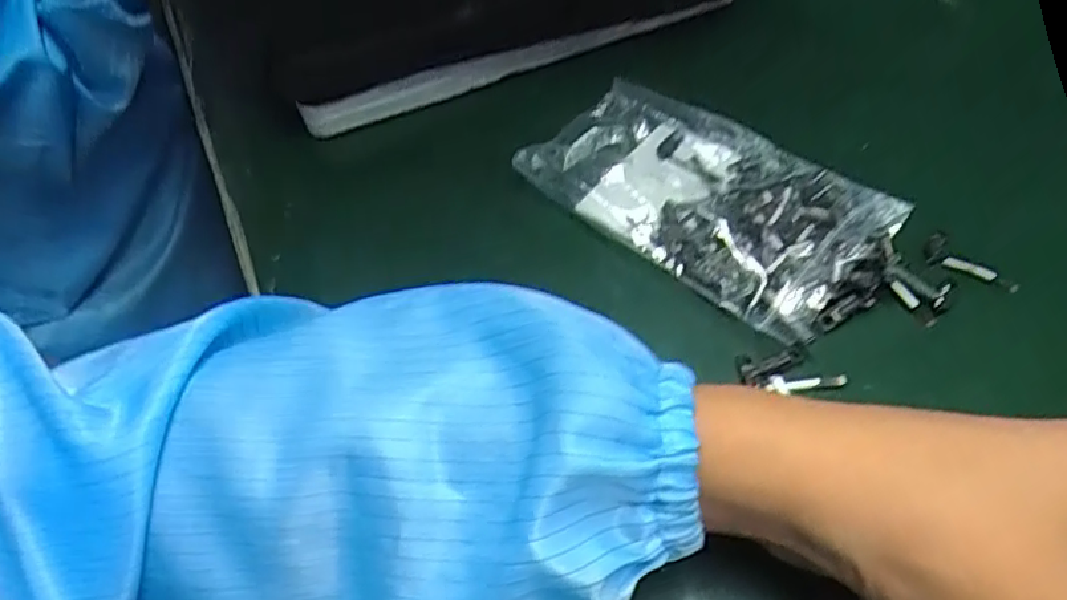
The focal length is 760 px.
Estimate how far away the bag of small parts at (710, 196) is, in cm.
32.9
